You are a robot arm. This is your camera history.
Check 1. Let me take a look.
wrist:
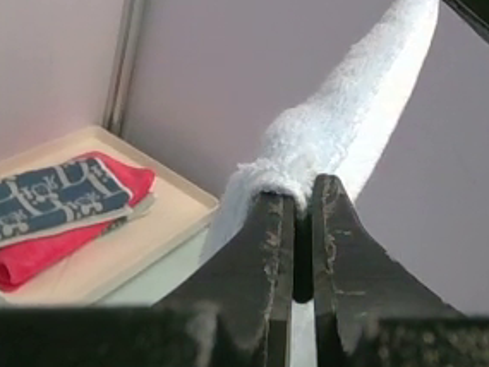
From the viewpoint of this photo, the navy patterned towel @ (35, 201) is 970 millimeters away.
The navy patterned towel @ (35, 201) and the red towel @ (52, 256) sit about 89 millimeters from each other.
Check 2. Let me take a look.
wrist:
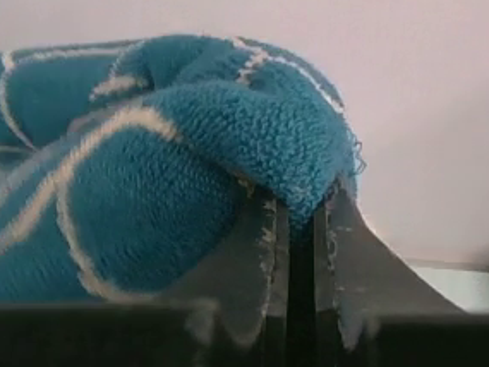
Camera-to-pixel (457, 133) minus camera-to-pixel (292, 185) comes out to 450 millimeters.
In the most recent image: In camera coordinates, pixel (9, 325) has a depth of 37 millimeters.
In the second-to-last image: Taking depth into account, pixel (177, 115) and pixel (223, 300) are 1078 millimeters apart.
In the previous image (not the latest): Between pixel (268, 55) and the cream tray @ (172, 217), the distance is 300 millimeters.
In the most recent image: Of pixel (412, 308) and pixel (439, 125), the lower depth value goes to pixel (412, 308).
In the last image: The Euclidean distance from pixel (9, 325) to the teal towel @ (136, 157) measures 99 millimeters.
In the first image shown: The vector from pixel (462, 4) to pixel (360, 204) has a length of 641 millimeters.
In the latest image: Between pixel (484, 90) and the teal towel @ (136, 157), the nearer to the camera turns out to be the teal towel @ (136, 157).
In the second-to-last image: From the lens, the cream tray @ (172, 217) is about 1094 millimeters away.
